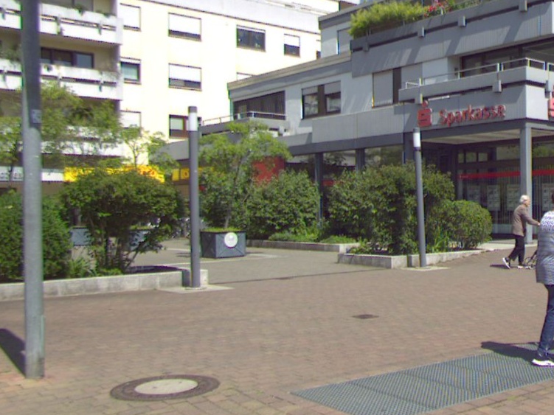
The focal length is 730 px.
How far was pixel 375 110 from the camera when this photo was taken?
25141 mm

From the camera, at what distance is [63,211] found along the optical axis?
13.7 metres

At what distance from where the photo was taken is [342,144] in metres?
26.6

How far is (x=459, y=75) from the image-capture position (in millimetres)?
25202

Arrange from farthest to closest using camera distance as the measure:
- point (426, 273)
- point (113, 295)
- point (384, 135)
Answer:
point (384, 135)
point (426, 273)
point (113, 295)

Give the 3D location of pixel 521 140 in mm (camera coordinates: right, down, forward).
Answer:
(6858, -1833, 19793)

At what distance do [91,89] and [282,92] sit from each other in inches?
390

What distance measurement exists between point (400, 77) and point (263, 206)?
6832 mm

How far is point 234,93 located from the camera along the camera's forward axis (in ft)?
122

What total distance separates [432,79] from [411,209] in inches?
393

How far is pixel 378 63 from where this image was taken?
27953mm

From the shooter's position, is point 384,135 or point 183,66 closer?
point 384,135

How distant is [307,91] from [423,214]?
15788mm

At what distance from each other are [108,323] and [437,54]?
19009mm

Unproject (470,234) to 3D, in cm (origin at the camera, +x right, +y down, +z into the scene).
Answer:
(493, 67, 1824)

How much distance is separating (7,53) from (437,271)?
26923 mm

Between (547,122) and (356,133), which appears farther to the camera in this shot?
(356,133)

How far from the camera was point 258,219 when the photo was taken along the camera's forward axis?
2676 centimetres

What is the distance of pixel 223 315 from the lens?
9.27 meters

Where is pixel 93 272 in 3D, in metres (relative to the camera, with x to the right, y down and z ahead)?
(-3.01, 1.05, 13.32)

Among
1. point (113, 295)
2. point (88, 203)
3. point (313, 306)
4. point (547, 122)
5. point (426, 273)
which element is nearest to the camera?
point (313, 306)

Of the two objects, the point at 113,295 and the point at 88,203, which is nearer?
the point at 113,295

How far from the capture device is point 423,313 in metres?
8.89
